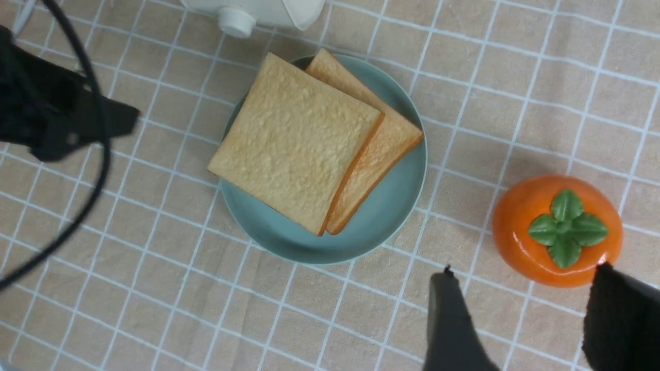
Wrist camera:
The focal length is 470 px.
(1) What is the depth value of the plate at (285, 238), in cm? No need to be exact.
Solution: 42 cm
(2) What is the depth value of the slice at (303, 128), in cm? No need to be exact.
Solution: 39 cm
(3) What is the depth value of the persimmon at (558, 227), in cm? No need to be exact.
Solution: 33 cm
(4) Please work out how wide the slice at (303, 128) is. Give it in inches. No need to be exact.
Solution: 4 in
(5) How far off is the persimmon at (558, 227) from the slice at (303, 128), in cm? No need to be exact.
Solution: 21 cm
